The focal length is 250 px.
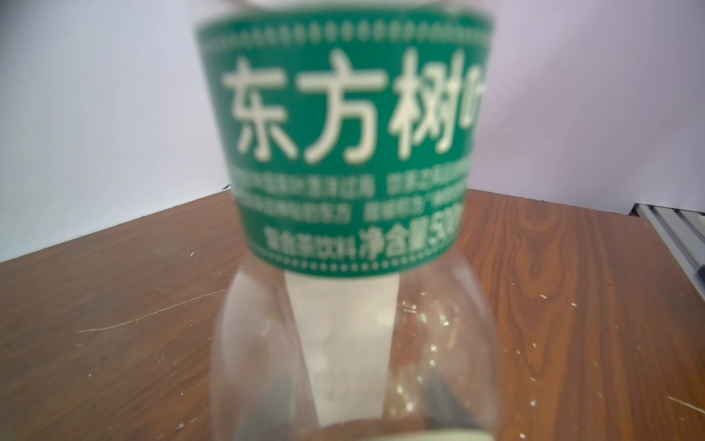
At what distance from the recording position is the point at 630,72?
0.367 metres

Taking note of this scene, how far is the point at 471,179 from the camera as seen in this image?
21.17 inches

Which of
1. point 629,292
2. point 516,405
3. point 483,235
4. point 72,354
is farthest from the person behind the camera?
point 483,235

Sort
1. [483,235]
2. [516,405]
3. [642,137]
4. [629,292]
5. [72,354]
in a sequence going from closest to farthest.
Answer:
[516,405], [72,354], [629,292], [483,235], [642,137]

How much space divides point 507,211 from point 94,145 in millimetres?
659

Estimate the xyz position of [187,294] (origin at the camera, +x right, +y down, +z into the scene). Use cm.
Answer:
(-16.8, 5.3, 25.1)

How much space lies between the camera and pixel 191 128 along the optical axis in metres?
0.487

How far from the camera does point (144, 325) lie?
21.8cm

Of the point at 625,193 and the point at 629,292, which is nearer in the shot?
the point at 629,292

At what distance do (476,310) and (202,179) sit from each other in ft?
1.833

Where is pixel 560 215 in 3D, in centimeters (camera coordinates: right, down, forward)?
(31.8, -3.3, 38.0)

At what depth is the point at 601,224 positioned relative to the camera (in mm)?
352

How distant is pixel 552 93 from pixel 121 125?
2.363 ft

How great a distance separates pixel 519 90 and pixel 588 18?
107 mm

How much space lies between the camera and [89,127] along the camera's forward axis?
14.89 inches

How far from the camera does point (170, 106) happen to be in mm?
453

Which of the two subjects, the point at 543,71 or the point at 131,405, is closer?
the point at 131,405

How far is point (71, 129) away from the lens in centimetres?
36.3

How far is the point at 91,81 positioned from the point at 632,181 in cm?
86.5

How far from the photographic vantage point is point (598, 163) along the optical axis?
42.5 centimetres

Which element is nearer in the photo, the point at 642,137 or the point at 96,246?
the point at 96,246

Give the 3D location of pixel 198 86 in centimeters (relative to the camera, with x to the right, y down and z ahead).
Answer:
(-29.9, -27.4, 47.9)

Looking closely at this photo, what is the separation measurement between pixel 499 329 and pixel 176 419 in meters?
0.241
